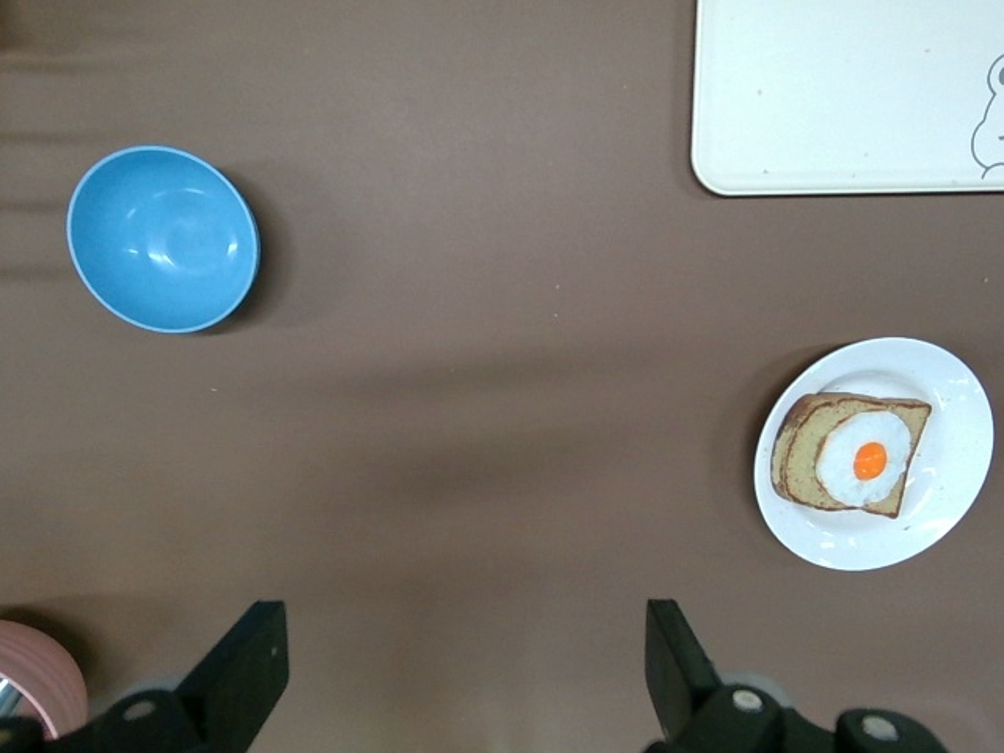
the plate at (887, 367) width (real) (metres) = 0.225
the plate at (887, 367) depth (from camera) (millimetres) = 537
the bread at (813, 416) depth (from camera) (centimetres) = 52.5
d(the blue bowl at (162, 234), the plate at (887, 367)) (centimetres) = 62.5
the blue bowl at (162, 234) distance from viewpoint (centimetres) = 48.1
